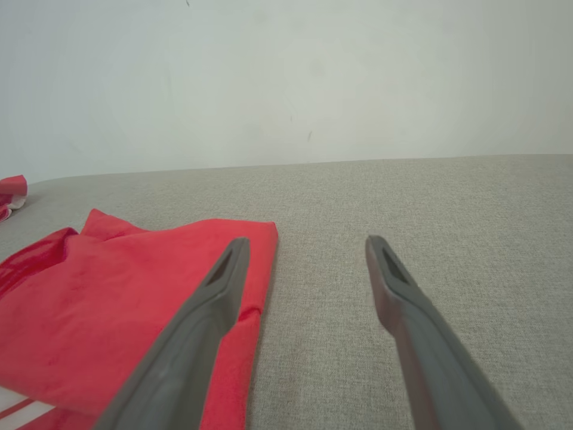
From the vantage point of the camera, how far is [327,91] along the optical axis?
21.49 inches

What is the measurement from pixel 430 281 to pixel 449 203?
11.7 cm

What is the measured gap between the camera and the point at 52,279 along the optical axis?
22.2 centimetres

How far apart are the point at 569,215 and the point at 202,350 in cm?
32.6

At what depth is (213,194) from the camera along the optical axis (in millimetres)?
380

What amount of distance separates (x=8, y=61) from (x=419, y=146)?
0.877 m

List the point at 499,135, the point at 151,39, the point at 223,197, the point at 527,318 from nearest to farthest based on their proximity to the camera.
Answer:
the point at 527,318
the point at 223,197
the point at 499,135
the point at 151,39

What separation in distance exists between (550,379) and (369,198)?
214mm

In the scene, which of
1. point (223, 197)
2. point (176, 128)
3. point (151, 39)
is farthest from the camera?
point (176, 128)

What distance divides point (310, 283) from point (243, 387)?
0.287 ft

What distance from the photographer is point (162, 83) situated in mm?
616

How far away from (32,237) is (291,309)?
333 mm

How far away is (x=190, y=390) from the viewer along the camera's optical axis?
66 millimetres

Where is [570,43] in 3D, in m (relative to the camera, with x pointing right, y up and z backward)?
(0.446, 0.274, -0.415)

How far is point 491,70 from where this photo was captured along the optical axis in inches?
18.20

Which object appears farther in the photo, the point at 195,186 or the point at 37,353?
the point at 195,186

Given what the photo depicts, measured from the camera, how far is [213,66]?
576mm

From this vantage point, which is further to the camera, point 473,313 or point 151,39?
point 151,39

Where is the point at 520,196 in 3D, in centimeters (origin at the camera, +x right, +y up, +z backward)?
(24.0, 2.1, -27.5)

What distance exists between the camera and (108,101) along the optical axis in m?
0.663

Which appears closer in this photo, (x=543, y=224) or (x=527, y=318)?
(x=527, y=318)

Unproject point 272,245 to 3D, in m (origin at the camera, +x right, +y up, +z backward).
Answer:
(-0.011, -0.025, -0.243)

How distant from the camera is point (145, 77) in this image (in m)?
0.618
